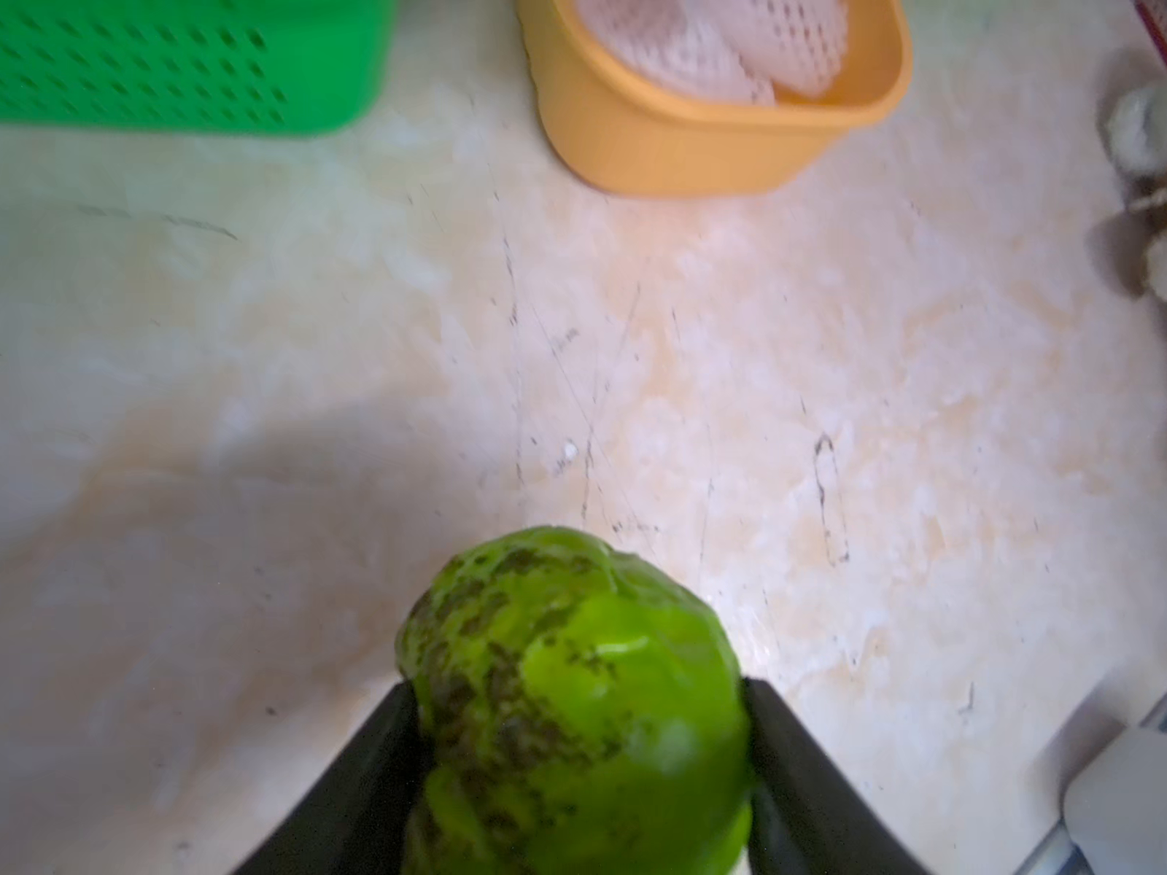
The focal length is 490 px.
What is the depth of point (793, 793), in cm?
7.0
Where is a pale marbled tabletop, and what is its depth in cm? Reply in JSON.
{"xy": [249, 380], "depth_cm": 17.4}
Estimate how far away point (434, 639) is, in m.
0.082
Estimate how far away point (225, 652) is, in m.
0.157
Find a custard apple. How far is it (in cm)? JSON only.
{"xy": [551, 606], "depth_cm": 7.5}
